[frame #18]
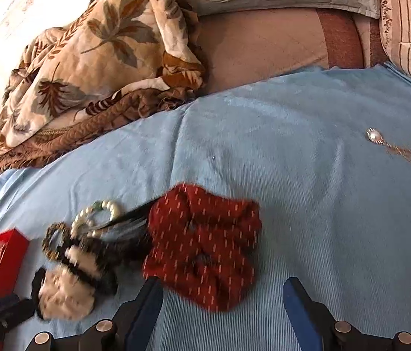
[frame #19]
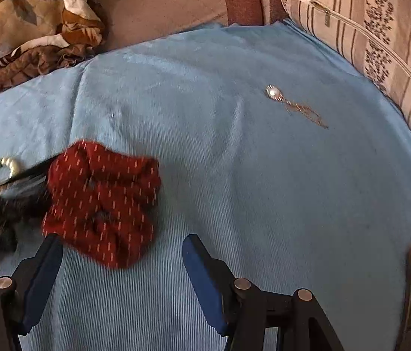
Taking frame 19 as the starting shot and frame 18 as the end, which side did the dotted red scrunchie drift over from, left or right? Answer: Left.
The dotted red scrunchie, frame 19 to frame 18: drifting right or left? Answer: Right.
